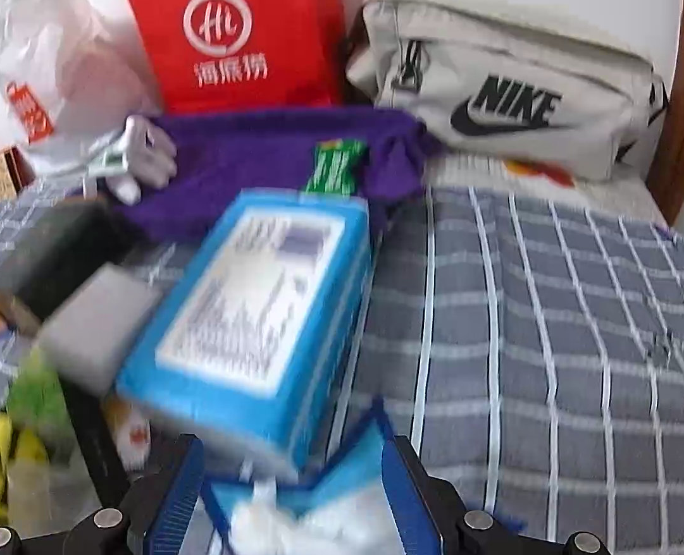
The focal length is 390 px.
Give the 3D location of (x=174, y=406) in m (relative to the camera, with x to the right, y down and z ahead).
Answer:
(-0.072, 0.055, 0.151)

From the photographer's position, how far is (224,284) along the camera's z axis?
19.6 centimetres

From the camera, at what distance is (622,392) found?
0.638ft

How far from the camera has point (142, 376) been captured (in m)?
0.162

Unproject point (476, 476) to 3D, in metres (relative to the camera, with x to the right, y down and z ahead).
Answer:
(0.068, 0.092, 0.162)

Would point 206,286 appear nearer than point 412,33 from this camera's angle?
Yes

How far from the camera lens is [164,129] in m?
0.457

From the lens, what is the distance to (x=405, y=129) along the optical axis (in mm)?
356

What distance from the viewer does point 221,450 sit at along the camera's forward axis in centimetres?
17.9

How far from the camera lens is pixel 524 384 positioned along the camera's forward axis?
7.84 inches

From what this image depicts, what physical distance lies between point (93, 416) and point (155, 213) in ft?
0.586

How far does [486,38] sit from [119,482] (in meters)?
0.474

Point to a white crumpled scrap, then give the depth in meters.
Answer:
(311, 530), 0.150 meters

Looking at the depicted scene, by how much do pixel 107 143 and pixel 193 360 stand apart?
43.2cm

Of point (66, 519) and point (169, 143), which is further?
point (169, 143)

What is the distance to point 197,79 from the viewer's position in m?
0.422

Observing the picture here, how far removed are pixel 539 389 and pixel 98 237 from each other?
34.2 centimetres

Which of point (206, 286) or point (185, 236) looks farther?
point (185, 236)
